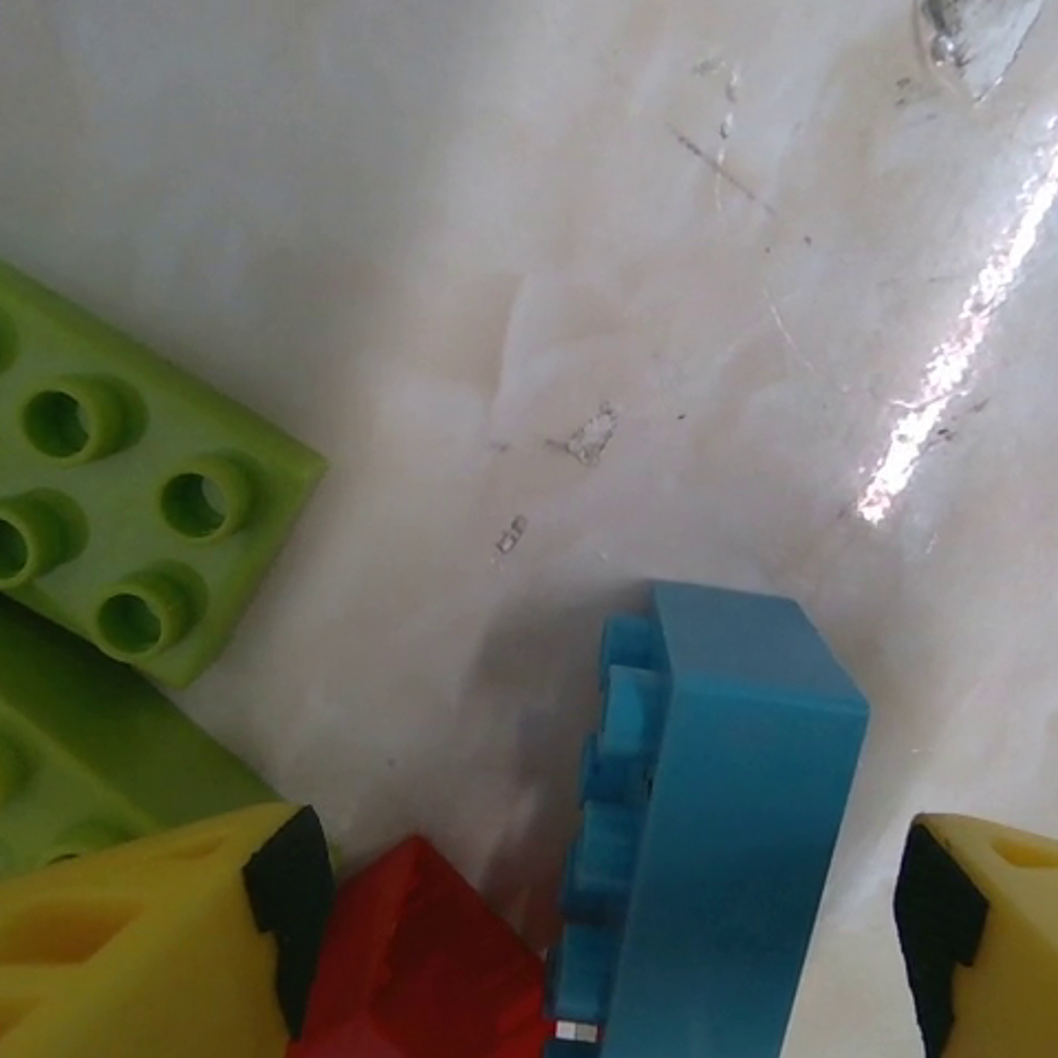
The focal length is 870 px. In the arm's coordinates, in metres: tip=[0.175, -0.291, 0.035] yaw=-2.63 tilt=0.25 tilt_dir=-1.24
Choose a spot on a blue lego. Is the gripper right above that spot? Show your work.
Blue lego: at (719, 838)
Going straight down, the gripper lands at: (612, 852)
Offset right in the picture ≈ 0.010 m
Offset up in the picture ≈ 0.006 m
Picture right, in the arm's axes = (cos(yaw), sin(yaw)) = (cos(-2.63), sin(-2.63)) = (-0.872, -0.490)
Picture up, in the arm's axes = (-sin(yaw), cos(yaw)) = (0.490, -0.872)
Move = offset right × picture right + offset up × picture up = 0.010 × (-0.872, -0.490) + 0.006 × (0.490, -0.872) = (-0.006, -0.010) m
New position = tip + move = (0.175, -0.291) + (-0.006, -0.010) = (0.169, -0.301) m
Length of the move = √((-0.006)² + (-0.010)²) = 0.012 m
Lined up (within 0.02 m)? 0.012 < 0.02, so yes
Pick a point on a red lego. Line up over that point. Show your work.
Red lego: at (411, 970)
Going straight down, the gripper lands at: (612, 852)
Offset right in the picture ≈ -0.023 m
Offset up in the picture ≈ -0.017 m
Picture right, in the arm's axes = (cos(yaw), sin(yaw)) = (cos(-2.63), sin(-2.63)) = (-0.872, -0.490)
Picture up, in the arm's axes = (-sin(yaw), cos(yaw)) = (0.490, -0.872)
Move = offset right × picture right + offset up × picture up = -0.023 × (-0.872, -0.490) + (-0.017) × (0.490, -0.872) = (0.012, 0.026) m
New position = tip + move = (0.175, -0.291) + (0.012, 0.026) = (0.187, -0.265) m
Length of the move = √(0.012² + 0.026²) = 0.029 m
Lined up to begin with (within 0.02 m)? 0.029 ≥ 0.02, so no
